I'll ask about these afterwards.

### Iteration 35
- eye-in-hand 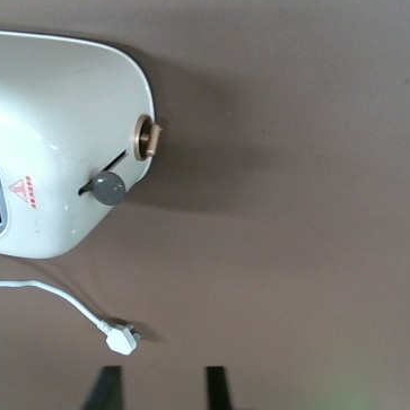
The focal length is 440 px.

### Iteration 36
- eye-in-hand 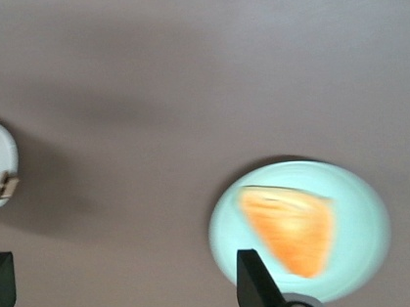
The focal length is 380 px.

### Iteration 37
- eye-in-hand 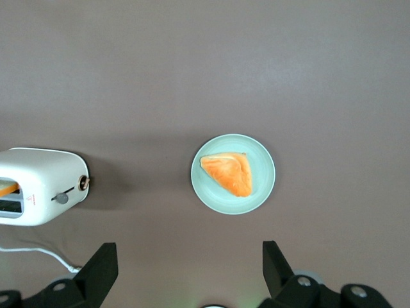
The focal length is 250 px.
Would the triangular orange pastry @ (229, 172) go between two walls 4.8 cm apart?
no
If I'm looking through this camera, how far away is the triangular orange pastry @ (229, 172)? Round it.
56 cm
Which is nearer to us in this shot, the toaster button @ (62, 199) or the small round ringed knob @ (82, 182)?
the toaster button
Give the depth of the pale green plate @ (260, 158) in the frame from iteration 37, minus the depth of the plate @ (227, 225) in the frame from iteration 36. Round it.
11 cm
